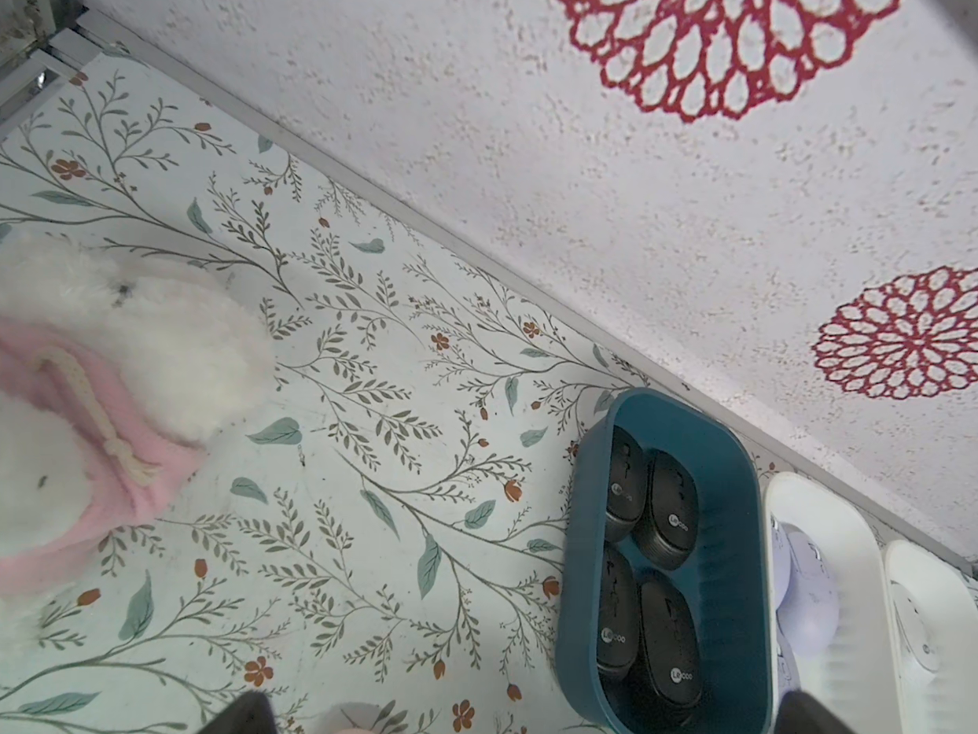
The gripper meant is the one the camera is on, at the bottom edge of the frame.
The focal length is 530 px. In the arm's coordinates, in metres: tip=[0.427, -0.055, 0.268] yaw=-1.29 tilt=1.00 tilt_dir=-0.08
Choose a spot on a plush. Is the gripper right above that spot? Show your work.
Plush: at (124, 328)
Where the gripper would land: (313, 695)
Error right in the image: about -0.114 m
Error up in the image: about 0.137 m
Image right, in the arm's axes = (cos(yaw), sin(yaw)) = (cos(-1.29), sin(-1.29)) = (0.277, -0.961)
Image up, in the arm's axes = (-sin(yaw), cos(yaw)) = (0.961, 0.277)
Move = error right * image right + error up * image up = -0.114 * (0.277, -0.961) + 0.137 * (0.961, 0.277) = (0.100, 0.148) m
Goal = tip + move = (0.427, -0.055) + (0.100, 0.148) = (0.527, 0.093) m
Length of the move = sqrt(0.100^2 + 0.148^2) = 0.179 m
Lined up (within 0.02 m)? 0.179 >= 0.02, so no
